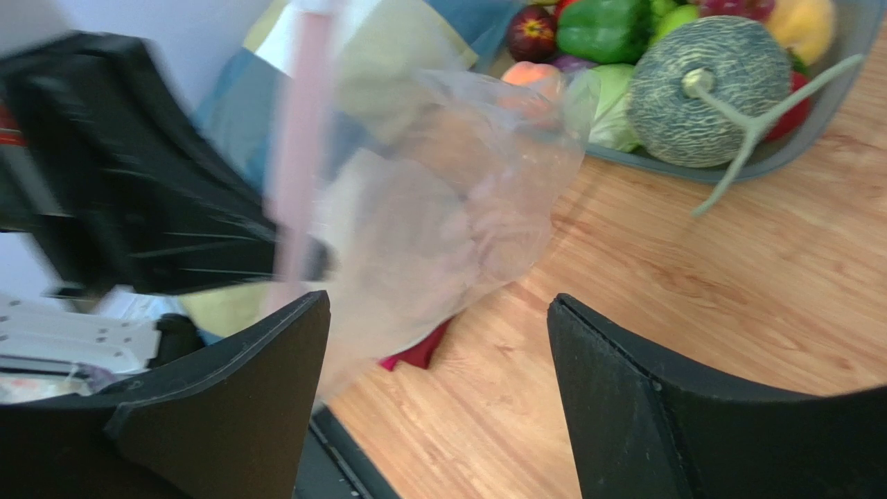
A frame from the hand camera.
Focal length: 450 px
Measured along the approach axis, the fingertips are short of the green pepper seen at (599, 25) by 15.1 inches.
Relative to the end effector, the grey bowl seen at (796, 145) falls on the right.
For the fingers to line up with the green melon seen at (709, 88), the hand should shift 8.1 inches right.
The camera is separated from the green melon seen at (709, 88) by 13.3 inches.
In the left-right direction, the green pepper seen at (599, 25) is displaced from the claw by 6.5 inches right.
Moving straight along its axis, the tool tip reaches the level of the grey bowl seen at (796, 145) after 8.5 inches.
